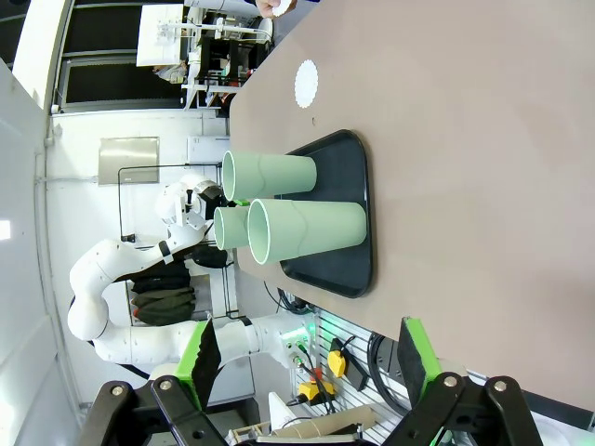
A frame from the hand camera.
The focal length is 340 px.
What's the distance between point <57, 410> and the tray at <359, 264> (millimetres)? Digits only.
4124
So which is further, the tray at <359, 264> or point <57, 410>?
point <57, 410>
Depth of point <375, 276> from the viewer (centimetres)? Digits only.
48.2
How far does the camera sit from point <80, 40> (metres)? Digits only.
3.302
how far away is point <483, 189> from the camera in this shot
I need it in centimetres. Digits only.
30.5
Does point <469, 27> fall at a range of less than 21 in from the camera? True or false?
true
